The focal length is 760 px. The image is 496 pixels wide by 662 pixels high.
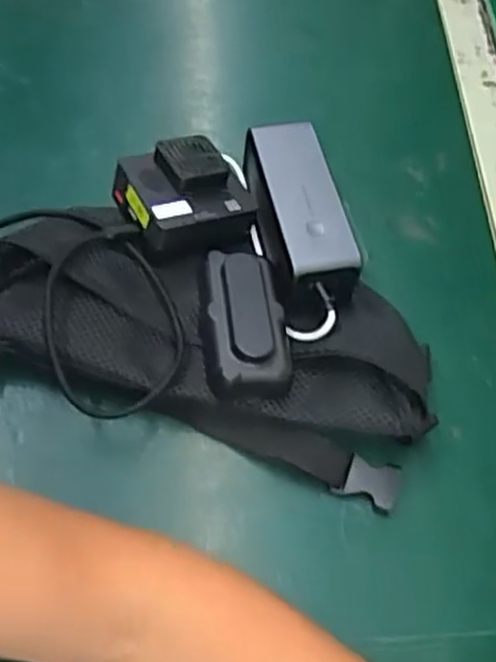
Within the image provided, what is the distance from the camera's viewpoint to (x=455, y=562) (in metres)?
0.462

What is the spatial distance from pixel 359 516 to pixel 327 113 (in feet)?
1.053

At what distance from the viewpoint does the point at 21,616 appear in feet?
1.075

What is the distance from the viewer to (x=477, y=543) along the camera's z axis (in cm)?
46.9

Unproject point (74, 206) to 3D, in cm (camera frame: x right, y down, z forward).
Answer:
(-12.0, -8.6, 52.0)

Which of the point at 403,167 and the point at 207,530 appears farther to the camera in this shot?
the point at 403,167

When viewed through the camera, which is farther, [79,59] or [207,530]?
[79,59]

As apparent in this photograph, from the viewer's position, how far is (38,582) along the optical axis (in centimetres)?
33.3

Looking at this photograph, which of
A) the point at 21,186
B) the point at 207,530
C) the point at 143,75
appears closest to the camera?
the point at 207,530

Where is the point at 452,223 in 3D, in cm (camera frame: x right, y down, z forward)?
(15.5, -8.2, 57.8)

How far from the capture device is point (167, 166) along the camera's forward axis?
0.499 metres

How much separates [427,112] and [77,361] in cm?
34.8

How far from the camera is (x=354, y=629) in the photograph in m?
0.437

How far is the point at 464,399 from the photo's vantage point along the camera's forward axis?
19.96 inches

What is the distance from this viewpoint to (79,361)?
1.517 feet

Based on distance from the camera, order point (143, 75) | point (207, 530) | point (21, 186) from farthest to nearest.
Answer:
point (143, 75) > point (21, 186) > point (207, 530)

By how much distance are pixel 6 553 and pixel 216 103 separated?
1.306 feet

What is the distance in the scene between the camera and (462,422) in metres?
0.501

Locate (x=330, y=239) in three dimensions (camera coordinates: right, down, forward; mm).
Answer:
(52, -58, 482)

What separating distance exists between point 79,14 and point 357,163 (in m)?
0.261

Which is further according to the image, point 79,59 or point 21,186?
point 79,59

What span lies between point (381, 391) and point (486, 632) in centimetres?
15.2

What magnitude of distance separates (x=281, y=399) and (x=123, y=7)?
14.79 inches
